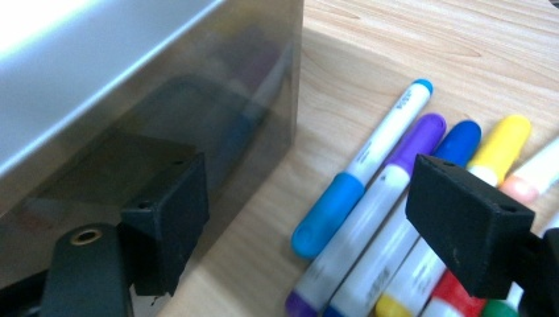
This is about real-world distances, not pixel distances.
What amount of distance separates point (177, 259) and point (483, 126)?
18.9 centimetres

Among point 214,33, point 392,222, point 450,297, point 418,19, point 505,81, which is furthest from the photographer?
point 418,19

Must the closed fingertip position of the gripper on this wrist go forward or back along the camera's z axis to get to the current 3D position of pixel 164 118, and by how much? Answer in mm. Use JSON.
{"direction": "back", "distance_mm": 34}

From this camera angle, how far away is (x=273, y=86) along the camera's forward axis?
12.0cm

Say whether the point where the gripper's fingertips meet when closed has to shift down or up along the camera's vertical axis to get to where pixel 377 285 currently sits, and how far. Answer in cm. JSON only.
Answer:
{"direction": "down", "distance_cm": 4.8}

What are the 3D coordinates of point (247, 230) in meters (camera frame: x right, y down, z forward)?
(-0.017, 0.039, 0.156)

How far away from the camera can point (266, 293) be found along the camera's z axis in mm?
138

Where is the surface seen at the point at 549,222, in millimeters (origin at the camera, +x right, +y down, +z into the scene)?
(131, 31, 138)

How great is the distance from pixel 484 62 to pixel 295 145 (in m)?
0.150

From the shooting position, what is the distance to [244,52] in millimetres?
92

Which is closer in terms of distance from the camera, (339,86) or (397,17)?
(339,86)

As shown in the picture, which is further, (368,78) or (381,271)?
(368,78)

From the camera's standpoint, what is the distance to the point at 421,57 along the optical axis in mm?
213

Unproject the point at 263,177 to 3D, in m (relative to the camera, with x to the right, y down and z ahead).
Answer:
(-0.009, 0.011, 0.168)

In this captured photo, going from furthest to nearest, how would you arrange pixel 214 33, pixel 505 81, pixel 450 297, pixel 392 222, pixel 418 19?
pixel 418 19
pixel 505 81
pixel 392 222
pixel 450 297
pixel 214 33

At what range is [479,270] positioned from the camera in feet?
0.218

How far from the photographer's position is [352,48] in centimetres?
22.7

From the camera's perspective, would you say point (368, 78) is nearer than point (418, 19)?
Yes

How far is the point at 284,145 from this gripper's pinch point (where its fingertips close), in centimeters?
6.0

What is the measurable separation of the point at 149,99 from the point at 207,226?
0.078m

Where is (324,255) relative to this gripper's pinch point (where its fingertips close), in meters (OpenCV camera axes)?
(0.012, 0.038, 0.019)

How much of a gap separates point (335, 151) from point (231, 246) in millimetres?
83

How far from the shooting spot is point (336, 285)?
0.125m

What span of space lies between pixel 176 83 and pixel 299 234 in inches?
3.60

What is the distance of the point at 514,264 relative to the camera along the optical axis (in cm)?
6.4

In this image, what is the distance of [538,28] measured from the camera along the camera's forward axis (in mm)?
215

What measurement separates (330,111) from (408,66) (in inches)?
2.79
